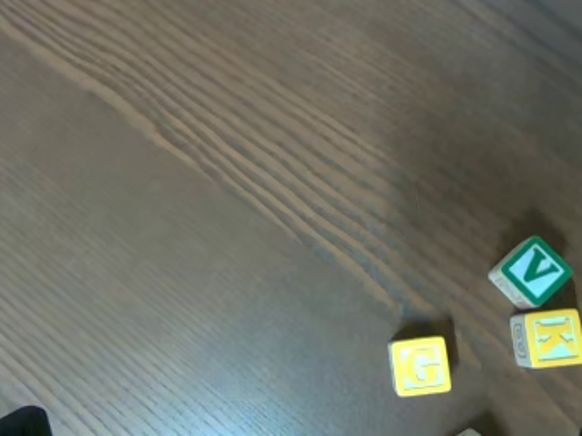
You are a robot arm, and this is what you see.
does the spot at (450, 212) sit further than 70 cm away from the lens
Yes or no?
No.

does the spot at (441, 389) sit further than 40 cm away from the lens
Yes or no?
No.

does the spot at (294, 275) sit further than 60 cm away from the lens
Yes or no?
No.

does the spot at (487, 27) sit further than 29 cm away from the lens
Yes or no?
Yes.

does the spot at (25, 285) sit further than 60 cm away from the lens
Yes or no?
No.

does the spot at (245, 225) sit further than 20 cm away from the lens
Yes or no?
Yes.

